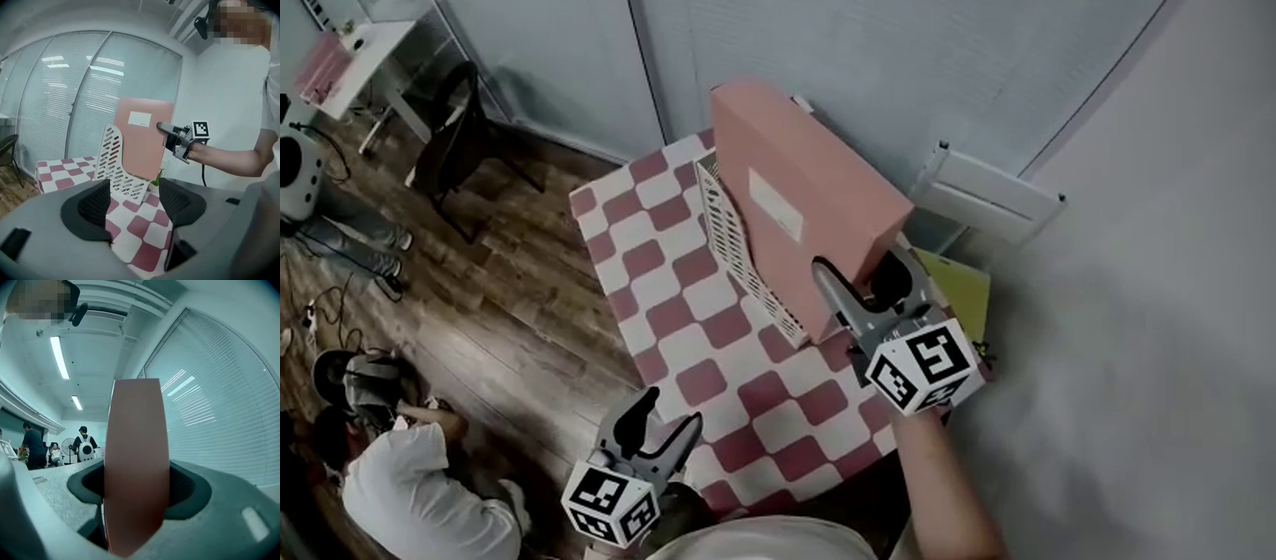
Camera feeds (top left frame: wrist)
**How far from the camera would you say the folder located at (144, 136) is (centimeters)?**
31.7 cm

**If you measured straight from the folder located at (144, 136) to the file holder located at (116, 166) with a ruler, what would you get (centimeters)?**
17.7 cm

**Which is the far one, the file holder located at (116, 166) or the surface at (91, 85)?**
The surface at (91, 85)

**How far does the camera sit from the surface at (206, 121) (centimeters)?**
24.0 cm

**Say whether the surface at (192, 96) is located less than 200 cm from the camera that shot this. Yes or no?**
Yes

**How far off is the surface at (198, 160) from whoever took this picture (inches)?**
10.5 in

